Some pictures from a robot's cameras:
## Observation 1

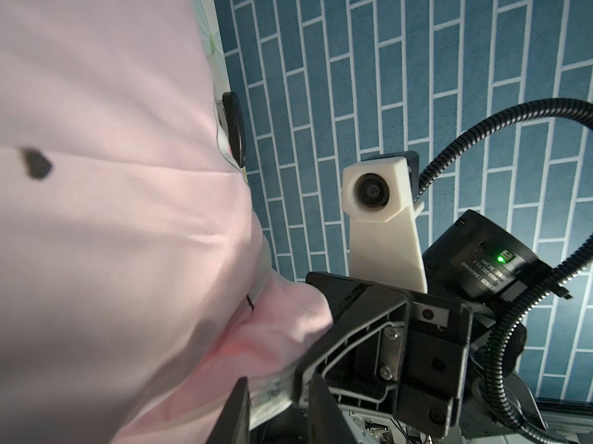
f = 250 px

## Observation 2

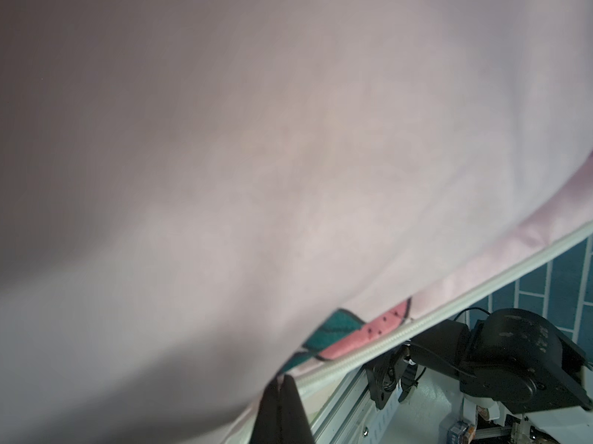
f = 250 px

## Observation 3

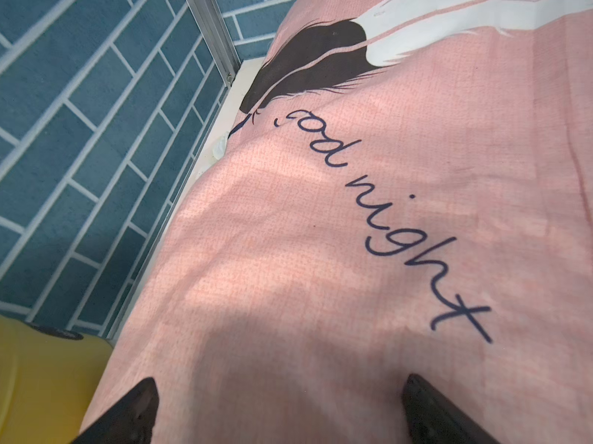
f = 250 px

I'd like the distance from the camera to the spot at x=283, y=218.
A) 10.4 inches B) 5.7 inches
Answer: B) 5.7 inches
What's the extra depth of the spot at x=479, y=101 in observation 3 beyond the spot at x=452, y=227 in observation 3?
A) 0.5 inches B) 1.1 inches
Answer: B) 1.1 inches
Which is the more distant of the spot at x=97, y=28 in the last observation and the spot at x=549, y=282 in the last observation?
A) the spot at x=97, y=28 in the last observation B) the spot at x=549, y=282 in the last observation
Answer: A) the spot at x=97, y=28 in the last observation
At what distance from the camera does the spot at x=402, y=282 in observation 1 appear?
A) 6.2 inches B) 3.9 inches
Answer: A) 6.2 inches
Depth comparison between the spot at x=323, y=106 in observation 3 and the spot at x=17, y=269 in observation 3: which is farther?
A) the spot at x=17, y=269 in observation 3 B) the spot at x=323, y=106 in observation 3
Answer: A) the spot at x=17, y=269 in observation 3
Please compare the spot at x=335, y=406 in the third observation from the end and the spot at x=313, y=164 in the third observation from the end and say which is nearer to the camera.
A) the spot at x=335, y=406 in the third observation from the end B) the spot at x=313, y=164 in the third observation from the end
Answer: A) the spot at x=335, y=406 in the third observation from the end
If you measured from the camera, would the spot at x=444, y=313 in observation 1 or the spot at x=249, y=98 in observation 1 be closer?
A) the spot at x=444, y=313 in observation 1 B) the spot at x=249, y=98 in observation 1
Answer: A) the spot at x=444, y=313 in observation 1
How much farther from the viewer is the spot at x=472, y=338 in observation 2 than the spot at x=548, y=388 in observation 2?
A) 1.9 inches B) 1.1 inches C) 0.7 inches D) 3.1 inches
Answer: A) 1.9 inches
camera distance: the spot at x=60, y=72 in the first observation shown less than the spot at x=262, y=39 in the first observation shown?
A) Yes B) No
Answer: A) Yes
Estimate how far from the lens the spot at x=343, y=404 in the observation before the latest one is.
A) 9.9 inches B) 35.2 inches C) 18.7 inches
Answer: A) 9.9 inches
